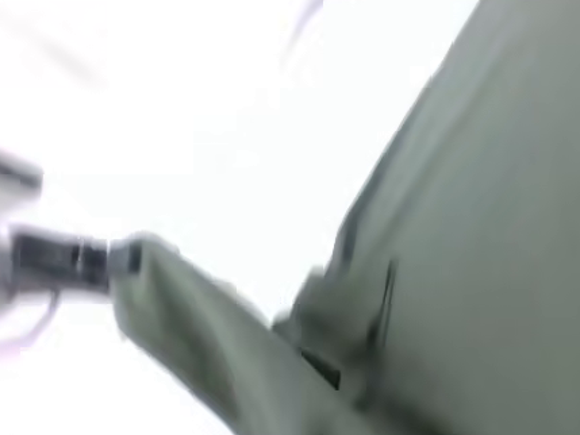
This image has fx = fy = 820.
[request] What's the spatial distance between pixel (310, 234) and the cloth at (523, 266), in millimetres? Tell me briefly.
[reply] Measured in 3D, the distance from pixel (310, 234) to the cloth at (523, 266) is 262 mm.
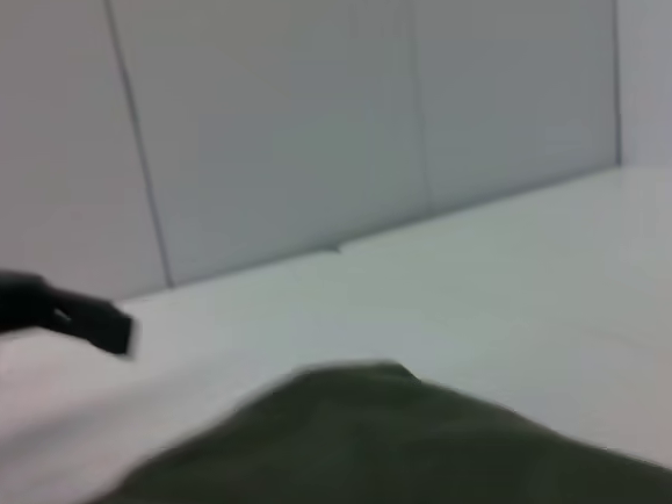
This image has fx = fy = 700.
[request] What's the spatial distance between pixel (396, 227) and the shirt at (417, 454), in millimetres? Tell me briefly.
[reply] Measured in 3D, the distance from pixel (396, 227) to the shirt at (417, 454) is 574 mm.
